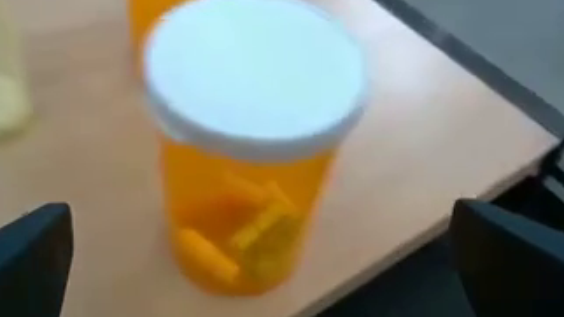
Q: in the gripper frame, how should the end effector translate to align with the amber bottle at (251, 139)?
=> 0.5 cm left, then 1.9 cm up
